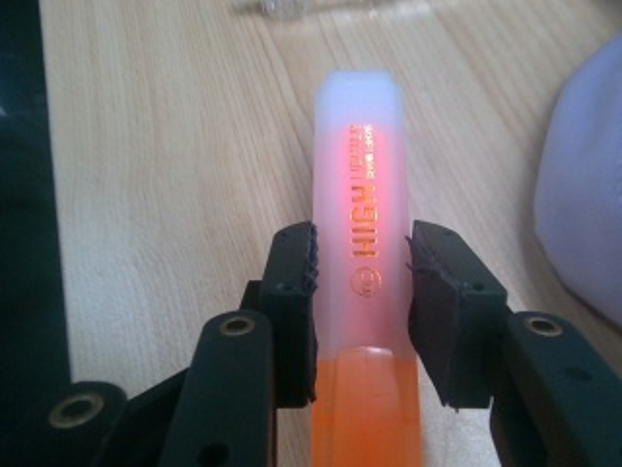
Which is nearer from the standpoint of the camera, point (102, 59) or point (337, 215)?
point (337, 215)

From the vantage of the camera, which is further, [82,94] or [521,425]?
[82,94]

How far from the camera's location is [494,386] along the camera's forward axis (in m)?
0.072

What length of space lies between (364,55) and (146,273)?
0.112m

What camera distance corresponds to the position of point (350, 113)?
0.116 m

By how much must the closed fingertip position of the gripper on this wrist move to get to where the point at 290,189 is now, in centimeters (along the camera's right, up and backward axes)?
(-1.9, 2.1, -2.9)

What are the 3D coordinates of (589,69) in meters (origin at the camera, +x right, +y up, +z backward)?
(0.092, 0.054, -0.136)

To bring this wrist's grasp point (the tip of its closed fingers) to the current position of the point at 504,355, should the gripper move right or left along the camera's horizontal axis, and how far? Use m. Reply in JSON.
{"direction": "right", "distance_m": 0.019}

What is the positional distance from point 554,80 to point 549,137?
0.119 ft

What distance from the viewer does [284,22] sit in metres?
0.170

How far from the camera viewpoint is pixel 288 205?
0.456 feet

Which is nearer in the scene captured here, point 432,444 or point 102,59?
point 432,444

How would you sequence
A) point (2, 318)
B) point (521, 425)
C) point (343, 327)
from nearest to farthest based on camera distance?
point (521, 425), point (343, 327), point (2, 318)

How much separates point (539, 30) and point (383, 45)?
0.062 meters

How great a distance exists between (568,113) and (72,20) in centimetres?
19.2

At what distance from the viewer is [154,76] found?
0.535 ft

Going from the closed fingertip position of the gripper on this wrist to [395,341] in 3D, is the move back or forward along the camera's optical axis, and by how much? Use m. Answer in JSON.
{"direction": "back", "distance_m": 0.024}

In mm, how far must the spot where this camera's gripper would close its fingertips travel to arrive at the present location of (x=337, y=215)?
19

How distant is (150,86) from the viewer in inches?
6.36

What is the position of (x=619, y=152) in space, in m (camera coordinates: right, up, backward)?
(0.077, 0.020, -0.102)

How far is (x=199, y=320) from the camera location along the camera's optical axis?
0.127 m

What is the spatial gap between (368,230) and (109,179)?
0.322 feet

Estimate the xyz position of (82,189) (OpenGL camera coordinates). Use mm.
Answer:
(-78, 15, -146)

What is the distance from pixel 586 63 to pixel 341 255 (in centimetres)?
12.1

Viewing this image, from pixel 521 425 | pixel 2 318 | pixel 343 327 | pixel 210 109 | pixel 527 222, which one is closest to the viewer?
pixel 521 425

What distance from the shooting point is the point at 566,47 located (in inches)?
6.26

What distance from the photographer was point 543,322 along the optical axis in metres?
0.069
